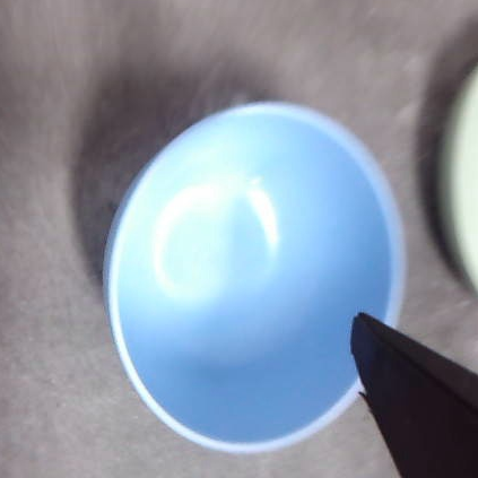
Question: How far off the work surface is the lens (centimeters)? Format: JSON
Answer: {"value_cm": 22.6}

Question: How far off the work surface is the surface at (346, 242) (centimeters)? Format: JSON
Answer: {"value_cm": 3.3}

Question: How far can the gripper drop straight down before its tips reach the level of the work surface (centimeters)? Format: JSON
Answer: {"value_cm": 11.4}

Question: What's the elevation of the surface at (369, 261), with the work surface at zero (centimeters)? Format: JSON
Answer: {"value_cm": 4.1}

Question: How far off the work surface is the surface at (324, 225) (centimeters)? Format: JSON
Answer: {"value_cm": 2.6}

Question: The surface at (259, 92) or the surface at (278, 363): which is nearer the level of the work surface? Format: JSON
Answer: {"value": "surface at (259, 92)"}

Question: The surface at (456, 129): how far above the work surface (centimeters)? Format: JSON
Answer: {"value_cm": 2.2}

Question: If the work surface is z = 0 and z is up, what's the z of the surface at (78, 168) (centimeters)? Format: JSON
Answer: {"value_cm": 0.0}

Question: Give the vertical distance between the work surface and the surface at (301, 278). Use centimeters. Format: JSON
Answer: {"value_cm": 1.8}

